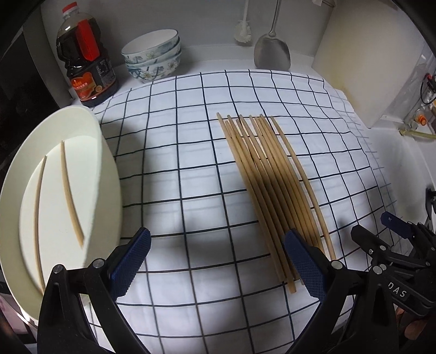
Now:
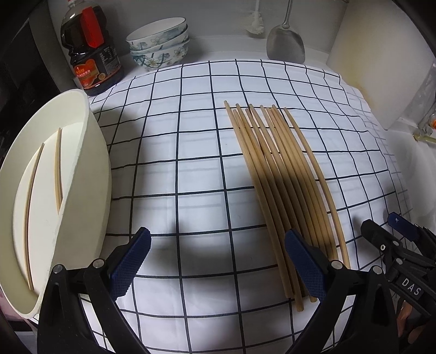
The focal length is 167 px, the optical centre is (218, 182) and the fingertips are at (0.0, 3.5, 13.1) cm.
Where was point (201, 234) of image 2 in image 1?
[204, 231]
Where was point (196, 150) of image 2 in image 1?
[195, 160]
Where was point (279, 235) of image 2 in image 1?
[269, 229]
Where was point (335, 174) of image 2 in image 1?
[318, 174]
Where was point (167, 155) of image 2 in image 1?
[170, 165]
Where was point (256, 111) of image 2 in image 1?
[246, 121]
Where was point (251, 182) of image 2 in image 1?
[244, 185]
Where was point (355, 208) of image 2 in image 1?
[337, 203]
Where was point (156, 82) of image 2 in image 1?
[152, 95]
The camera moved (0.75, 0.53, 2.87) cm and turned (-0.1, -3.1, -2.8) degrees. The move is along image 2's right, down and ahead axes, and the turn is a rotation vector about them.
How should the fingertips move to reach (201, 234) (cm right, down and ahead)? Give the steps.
In image 1: (204, 231)
Lens distortion: small
Corrected for the turn = (204, 231) rotated by (0.1, 3.1, 2.8) degrees = (211, 230)
Disparity in x = 211 - 201 = 10 px
Pixels from centre = 211 - 218 = -7 px
Depth = (focal length * move right - pixels from centre * move ahead) / disparity = (167 * 0.75 - (-7) * 2.87) / 10 = (125.25 - (-20.09)) / 10 = 145.34 / 10 = 14.5 cm
Right of the camera: about -1.5 cm
Down from the camera: about 4.7 cm
From the fingertips = (right, down, depth) - fingertips = (-1.5, 4.7, 14.5) - (0.0, 3.5, 13.1) = (-1.5, 1.2, 1.4) cm
Would closing now pinch that exact spot? maybe
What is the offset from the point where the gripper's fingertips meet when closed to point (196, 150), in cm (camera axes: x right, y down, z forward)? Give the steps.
In image 1: (195, 160)
Lens distortion: small
Corrected for the turn = (195, 160) rotated by (0.1, 3.1, 2.8) degrees = (205, 159)
Disparity in x = 205 - 196 = 9 px, too small to triangulate
Depth: about 17.9 cm
Right of the camera = (x - centre x) * depth / focal length = (196 - 218) * 17.9 / 167 = -2.4 cm
Down from the camera = (y - centre y) * depth / focal length = (150 - 182) * 17.9 / 167 = -3.4 cm
From the fingertips = (right, down, depth) - fingertips = (-2.4, -3.4, 17.9) - (0.0, 3.5, 13.1) = (-2.4, -6.9, 4.8) cm
Would closing now pinch that exact spot? no
